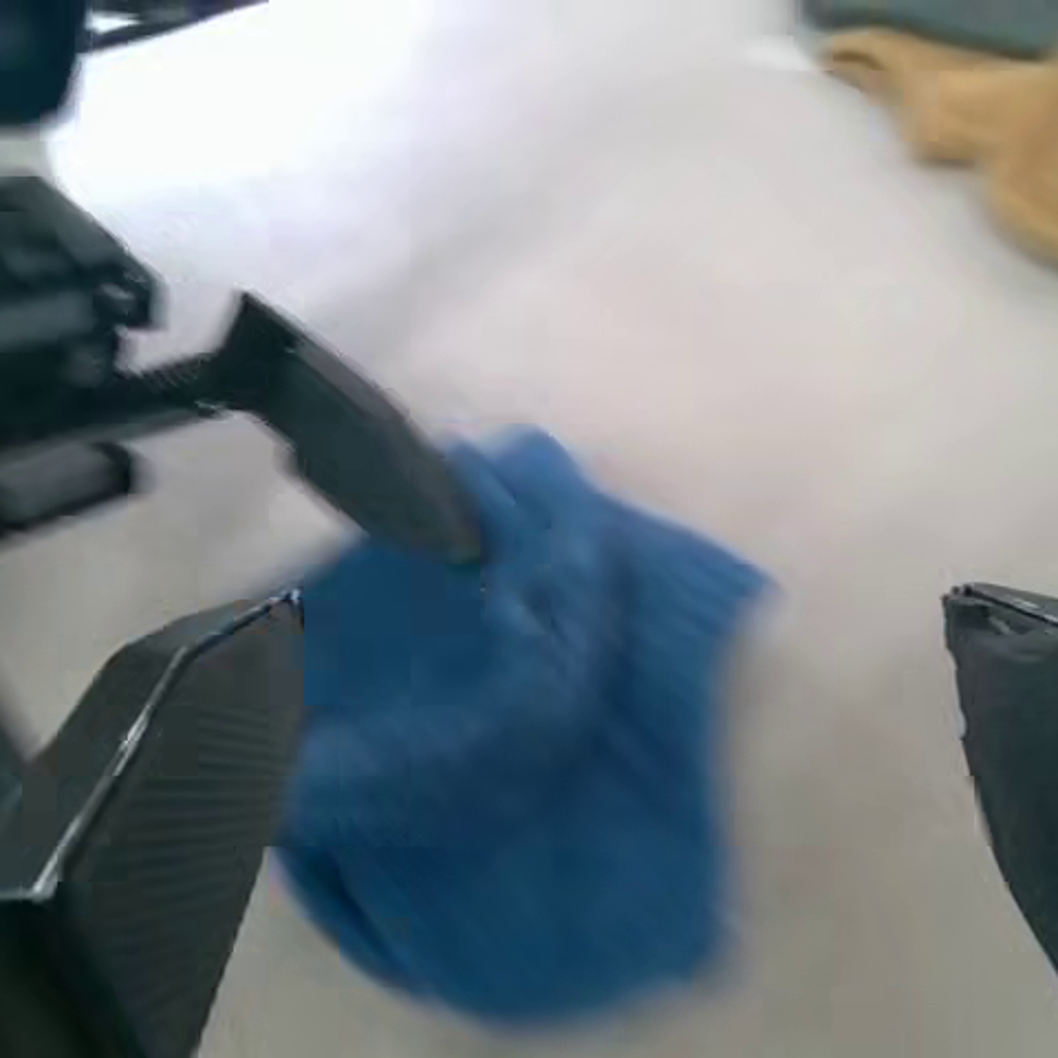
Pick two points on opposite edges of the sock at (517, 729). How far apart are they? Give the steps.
Real span ≈ 10.6 cm
Opposite edges: (481, 1015), (554, 440)
Span in the image = √((554 − 481)² + (1015 − 440)²) = 580 px
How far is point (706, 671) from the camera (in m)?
0.155
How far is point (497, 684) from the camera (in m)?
0.150
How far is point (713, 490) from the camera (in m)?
0.195
